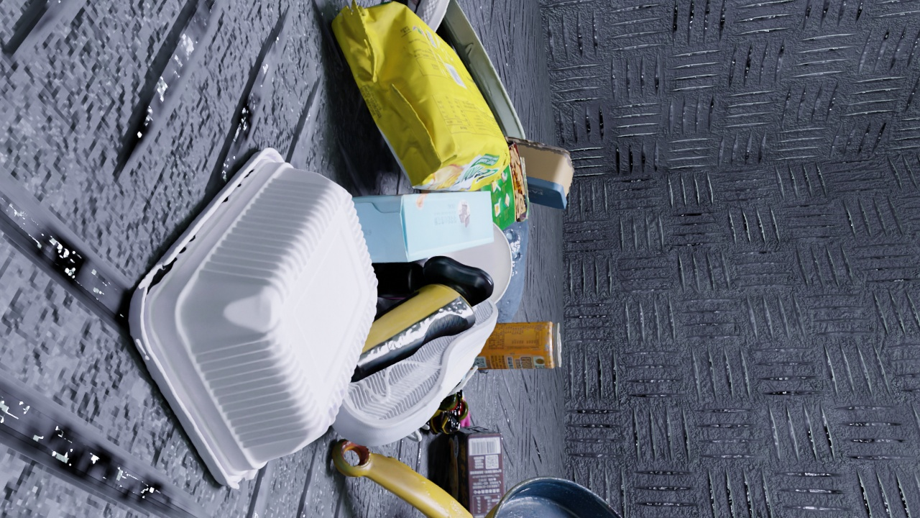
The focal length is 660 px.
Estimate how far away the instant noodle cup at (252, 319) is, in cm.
38.2
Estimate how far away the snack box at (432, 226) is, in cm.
55.7
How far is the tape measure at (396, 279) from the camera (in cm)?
58.2
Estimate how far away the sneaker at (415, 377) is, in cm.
57.1
